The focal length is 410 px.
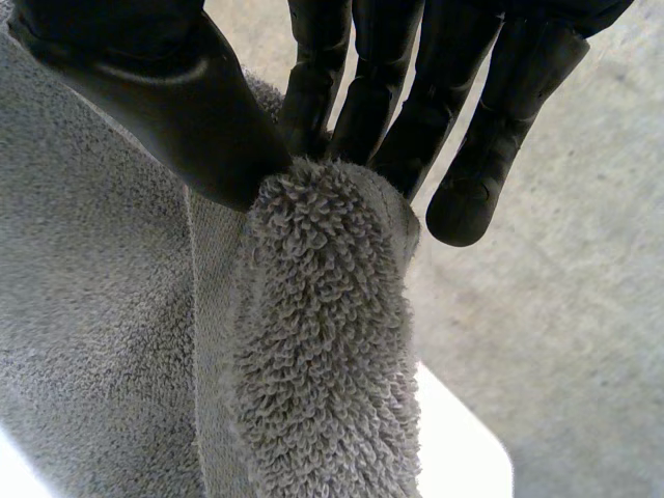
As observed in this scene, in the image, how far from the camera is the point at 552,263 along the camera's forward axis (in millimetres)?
672

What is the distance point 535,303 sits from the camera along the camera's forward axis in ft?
2.267

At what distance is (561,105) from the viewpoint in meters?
0.636

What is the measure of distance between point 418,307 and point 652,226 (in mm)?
387

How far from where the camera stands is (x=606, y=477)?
0.681m

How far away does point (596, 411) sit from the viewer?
674mm

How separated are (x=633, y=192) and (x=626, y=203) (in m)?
0.019

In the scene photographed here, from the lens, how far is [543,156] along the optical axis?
2.153 ft

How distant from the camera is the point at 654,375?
0.631 metres

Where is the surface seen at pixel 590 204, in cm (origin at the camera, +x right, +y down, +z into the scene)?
(41.3, -6.4, 63.7)

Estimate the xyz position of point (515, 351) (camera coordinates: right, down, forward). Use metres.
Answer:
(0.329, 0.186, 0.716)

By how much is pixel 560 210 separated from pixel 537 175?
0.066 metres

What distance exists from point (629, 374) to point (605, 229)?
23.5cm

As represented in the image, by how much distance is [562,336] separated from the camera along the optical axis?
68.0cm
